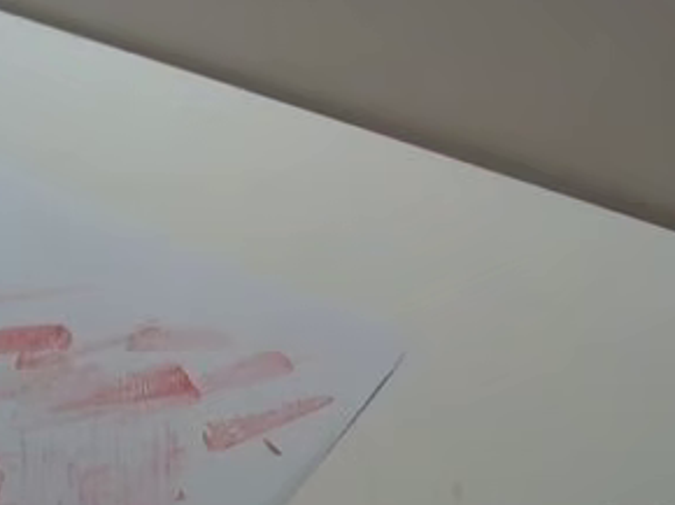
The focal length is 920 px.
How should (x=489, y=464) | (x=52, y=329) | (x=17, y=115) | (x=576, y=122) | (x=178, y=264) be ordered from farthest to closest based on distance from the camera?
(x=17, y=115) → (x=576, y=122) → (x=178, y=264) → (x=52, y=329) → (x=489, y=464)

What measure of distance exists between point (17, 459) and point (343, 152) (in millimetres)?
197

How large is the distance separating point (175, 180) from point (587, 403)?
0.191m

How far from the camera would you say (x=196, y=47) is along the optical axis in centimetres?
46.7

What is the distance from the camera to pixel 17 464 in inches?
10.32

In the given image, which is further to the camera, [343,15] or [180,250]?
[343,15]

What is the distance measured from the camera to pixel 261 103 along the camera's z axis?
1.433ft

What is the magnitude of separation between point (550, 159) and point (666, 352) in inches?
4.86

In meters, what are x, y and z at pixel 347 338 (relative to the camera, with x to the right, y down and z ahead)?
(0.004, 0.029, 0.308)

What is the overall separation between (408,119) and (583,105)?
83mm

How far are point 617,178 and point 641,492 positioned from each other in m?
0.170

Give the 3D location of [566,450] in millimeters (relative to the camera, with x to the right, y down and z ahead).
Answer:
(70, 60, 272)

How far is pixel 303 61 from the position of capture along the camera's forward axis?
17.35 inches

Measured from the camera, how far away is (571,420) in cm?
28.1

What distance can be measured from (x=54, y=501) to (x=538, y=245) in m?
0.199

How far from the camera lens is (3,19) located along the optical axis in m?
0.501

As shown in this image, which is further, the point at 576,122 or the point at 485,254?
the point at 576,122

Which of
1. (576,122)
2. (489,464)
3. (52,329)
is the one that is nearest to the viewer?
(489,464)

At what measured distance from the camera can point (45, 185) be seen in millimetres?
375

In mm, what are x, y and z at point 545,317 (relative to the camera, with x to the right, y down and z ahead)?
(74, 23, 319)

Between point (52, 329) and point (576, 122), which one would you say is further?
point (576, 122)

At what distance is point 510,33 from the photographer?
0.386 meters

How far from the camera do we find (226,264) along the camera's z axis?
13.33 inches
